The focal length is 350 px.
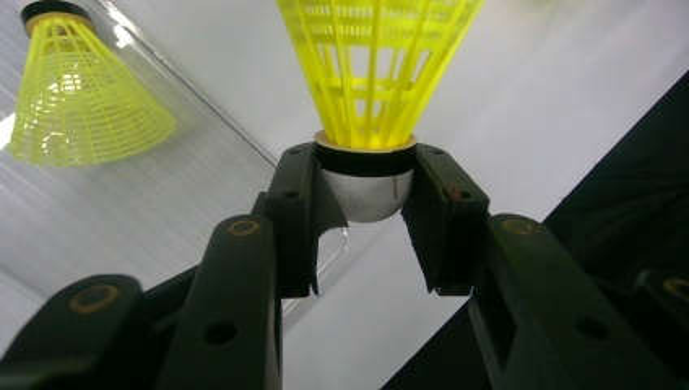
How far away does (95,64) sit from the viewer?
16.6 cm

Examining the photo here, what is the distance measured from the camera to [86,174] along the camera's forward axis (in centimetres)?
19.5

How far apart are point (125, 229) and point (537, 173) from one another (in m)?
0.28

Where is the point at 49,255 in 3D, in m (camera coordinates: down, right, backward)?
(0.034, -0.167, -0.198)

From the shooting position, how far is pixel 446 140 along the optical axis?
239mm

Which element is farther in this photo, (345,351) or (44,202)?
(345,351)

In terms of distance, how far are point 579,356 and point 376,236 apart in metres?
0.19

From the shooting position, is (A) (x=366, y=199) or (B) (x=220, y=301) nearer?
(B) (x=220, y=301)

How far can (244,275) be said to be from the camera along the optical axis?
0.207ft

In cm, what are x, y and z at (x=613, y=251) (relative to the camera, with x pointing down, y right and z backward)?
(5.2, 24.9, -32.4)

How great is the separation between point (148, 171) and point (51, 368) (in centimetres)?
17.8

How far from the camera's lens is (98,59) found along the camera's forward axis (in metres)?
0.17

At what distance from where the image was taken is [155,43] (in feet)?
0.63

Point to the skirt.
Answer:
[377,65]

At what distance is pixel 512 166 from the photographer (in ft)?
0.83

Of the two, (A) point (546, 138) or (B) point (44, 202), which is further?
(A) point (546, 138)

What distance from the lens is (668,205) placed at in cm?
32.6

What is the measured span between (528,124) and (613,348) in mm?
234
